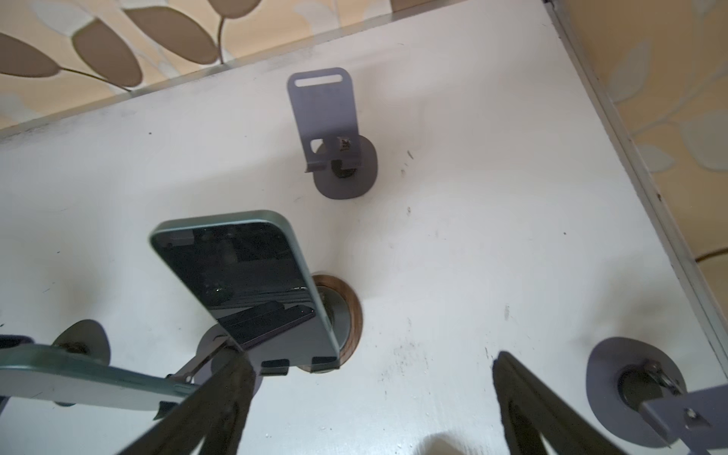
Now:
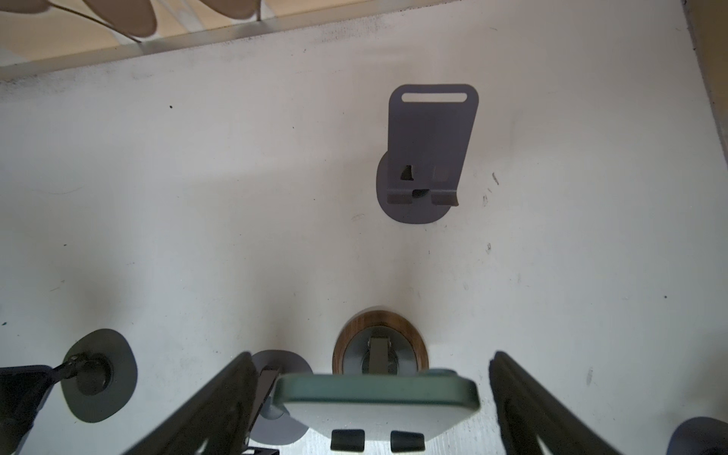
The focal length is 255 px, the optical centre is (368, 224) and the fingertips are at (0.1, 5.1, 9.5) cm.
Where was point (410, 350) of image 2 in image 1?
[344, 304]
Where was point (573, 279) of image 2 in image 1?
[484, 228]
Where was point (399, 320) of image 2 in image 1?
[334, 281]
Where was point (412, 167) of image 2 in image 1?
[324, 142]
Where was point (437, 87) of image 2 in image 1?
[318, 72]
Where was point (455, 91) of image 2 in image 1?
[332, 74]
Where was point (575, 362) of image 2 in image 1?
[492, 301]
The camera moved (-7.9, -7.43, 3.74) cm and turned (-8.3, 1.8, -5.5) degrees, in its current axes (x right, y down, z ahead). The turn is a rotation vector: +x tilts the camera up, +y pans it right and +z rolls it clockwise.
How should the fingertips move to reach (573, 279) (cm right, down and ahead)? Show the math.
Match in image 1: (484, 228)
Lens distortion: small
With the camera's turn undone = (484, 228) rotated by (8.3, -1.8, 5.5) degrees = (476, 202)
Disparity in x = 476 - 573 = -97 px
Pixels from centre = 476 - 368 = 108 px
Depth = (focal length · move right - pixels from centre · move ahead) / disparity = (255 · (-7.9) - 108 · 3.74) / (-97) = (-2014.5 - 403.92) / (-97) = -2418.42 / (-97) = 24.9 cm
Right of the camera ≈ 20.1 cm
Down from the camera ≈ 5.0 cm
From the fingertips = (right, down, depth) - fingertips = (20.1, 5.0, 24.9) - (0.1, 5.1, 9.5) = (20.0, -0.1, 15.4) cm
Between the fingers? no
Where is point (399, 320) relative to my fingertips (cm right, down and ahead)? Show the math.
Match in image 1: (334, 281)
Lens distortion: small
With the camera's turn undone = (334, 281) rotated by (8.3, -1.8, 5.5) degrees = (323, 240)
Disparity in y = 240 - 320 = -80 px
Pixels from centre = 240 - 224 = 16 px
Depth = (focal length · move down - pixels from centre · move ahead) / disparity = (255 · (-7.43) - 16 · 3.74) / (-80) = (-1894.65 - 59.84) / (-80) = -1954.49 / (-80) = 24.4 cm
Right of the camera ≈ 3.0 cm
Down from the camera ≈ 8.6 cm
From the fingertips = (right, down, depth) - fingertips = (3.0, 8.6, 24.4) - (0.1, 5.1, 9.5) = (2.9, 3.5, 14.9) cm
Between the fingers? no
